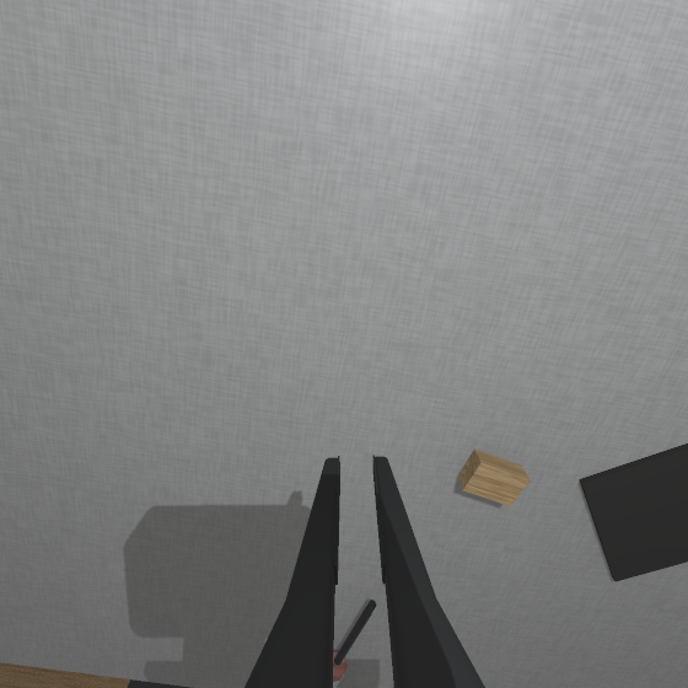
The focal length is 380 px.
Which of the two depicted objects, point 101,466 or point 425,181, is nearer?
point 425,181

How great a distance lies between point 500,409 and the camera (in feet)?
0.729

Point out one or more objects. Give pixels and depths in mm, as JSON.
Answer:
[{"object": "block", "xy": [493, 478], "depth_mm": 225}, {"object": "tile", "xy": [641, 512], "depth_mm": 244}, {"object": "screwdriver", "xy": [339, 656], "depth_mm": 296}]

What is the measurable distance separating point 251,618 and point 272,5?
38.7cm

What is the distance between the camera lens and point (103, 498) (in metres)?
0.256

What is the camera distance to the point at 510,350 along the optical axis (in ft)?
0.682

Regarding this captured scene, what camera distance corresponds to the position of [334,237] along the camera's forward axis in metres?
0.187

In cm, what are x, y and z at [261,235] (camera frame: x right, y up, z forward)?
(-4.1, 5.4, 18.8)

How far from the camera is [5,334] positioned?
212 millimetres

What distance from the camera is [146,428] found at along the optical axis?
0.233 metres

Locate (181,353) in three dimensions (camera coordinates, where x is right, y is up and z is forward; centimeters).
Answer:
(-9.2, -0.5, 21.3)

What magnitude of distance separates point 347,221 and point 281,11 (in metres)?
0.086

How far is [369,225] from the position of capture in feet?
0.606

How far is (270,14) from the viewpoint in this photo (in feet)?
0.506

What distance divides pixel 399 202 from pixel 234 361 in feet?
0.405

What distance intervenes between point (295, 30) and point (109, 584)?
376 mm

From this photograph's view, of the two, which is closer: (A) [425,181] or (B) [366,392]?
(A) [425,181]

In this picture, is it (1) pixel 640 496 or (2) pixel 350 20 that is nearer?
(2) pixel 350 20
